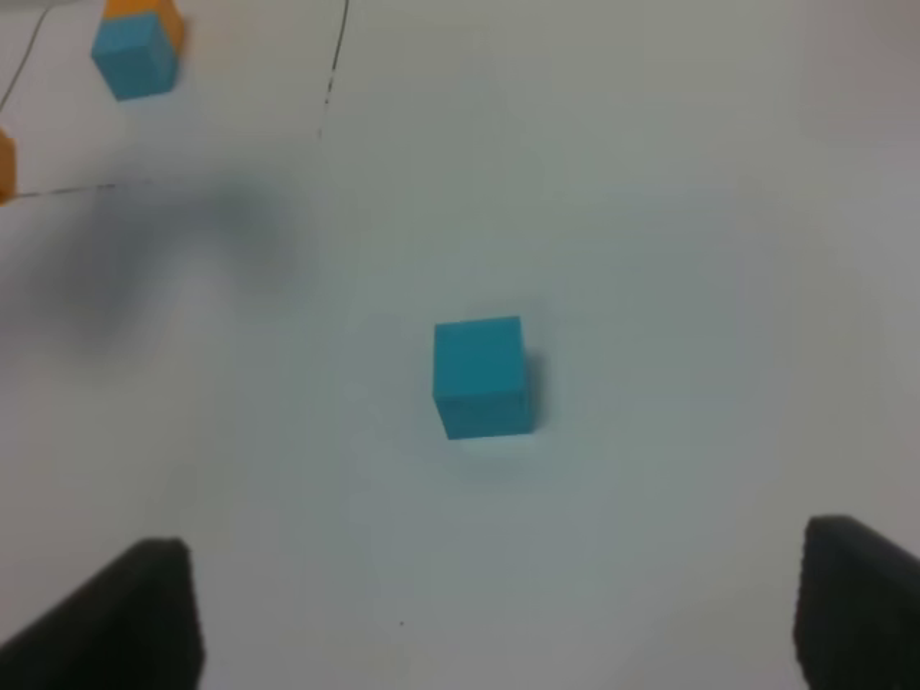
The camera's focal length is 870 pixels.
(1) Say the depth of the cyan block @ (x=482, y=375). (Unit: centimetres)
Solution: 38.7 cm.
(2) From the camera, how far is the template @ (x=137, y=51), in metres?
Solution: 0.589 m.
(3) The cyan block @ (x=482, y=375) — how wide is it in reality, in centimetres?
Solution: 4.2 cm.
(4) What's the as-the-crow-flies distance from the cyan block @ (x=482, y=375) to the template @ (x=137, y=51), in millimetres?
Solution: 368 mm.
